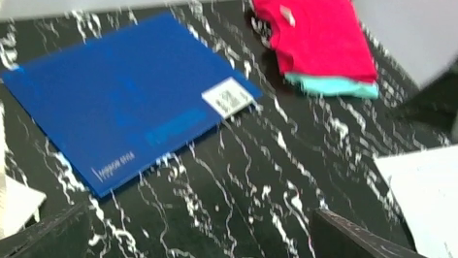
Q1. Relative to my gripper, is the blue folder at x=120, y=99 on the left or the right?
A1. To bring the tool in line with the blue folder at x=120, y=99, nudge it left.

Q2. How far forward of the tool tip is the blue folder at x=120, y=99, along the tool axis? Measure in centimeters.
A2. To be level with the blue folder at x=120, y=99, the gripper must still advance 36cm.

